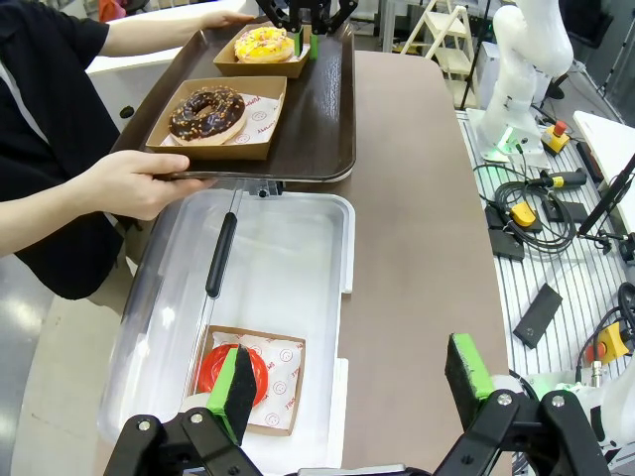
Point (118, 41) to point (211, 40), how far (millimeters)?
186 millimetres.
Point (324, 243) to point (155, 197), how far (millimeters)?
302 millimetres.
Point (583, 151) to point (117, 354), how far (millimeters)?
1817 millimetres.
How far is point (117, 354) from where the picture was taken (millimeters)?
418 millimetres.
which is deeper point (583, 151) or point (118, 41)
Point (583, 151).
